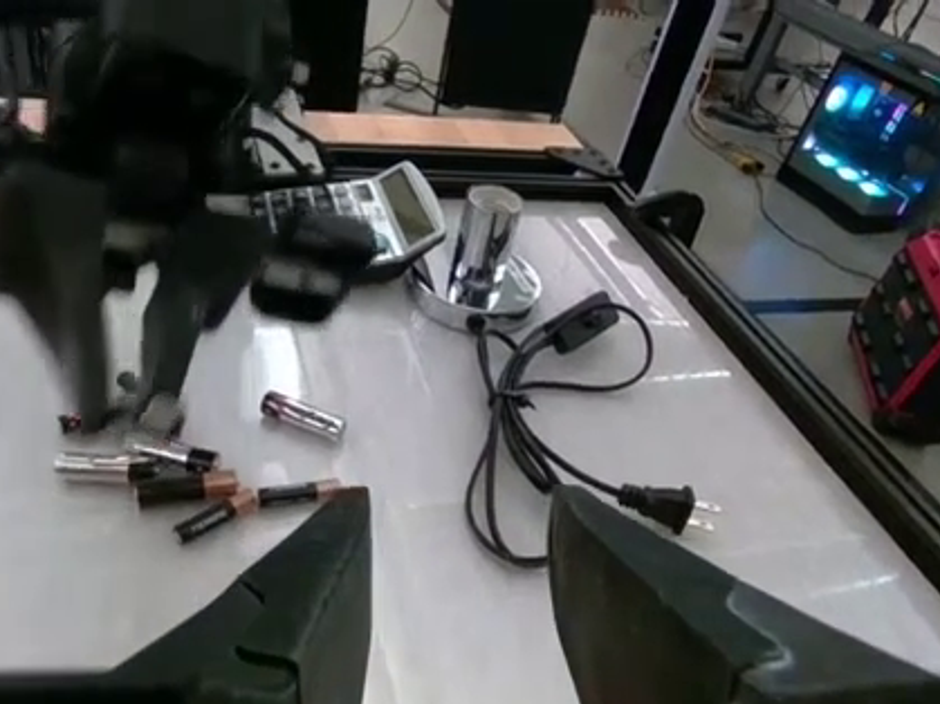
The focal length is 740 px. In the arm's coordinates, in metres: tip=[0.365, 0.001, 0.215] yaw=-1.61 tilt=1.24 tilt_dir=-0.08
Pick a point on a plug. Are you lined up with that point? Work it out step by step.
Plug: pixel (660, 507)
Going straight down, the gripper lands: below the picture
Gap right in the picture: about 0.149 m
Gap up in the picture: about 0.189 m
Picture right, in the arm's axes = (cos(yaw), sin(yaw)) = (cos(-1.61), sin(-1.61)) = (-0.039, -0.999)
Picture up, in the arm's axes = (-sin(yaw), cos(yaw)) = (0.999, -0.039)
Move = gap right * picture right + gap up * picture up = 0.149 * (-0.039, -0.999) + 0.189 * (0.999, -0.039) = (0.183, -0.156) m
Target = tip + move = (0.365, 0.001) + (0.183, -0.156) = (0.548, -0.155) m
Length of the move = sqrt(0.183^2 + (-0.156)^2) = 0.240 m
Lined up (within 0.02 m)? 0.240 >= 0.02, so no
